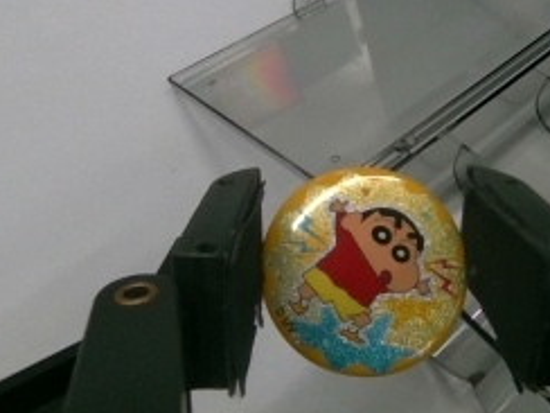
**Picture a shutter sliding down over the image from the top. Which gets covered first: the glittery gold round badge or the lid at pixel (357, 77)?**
the lid

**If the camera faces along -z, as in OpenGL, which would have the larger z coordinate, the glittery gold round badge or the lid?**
the glittery gold round badge

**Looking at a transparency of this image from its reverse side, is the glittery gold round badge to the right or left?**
left

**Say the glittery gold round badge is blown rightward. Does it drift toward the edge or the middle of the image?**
the edge

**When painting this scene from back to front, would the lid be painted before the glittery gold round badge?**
yes

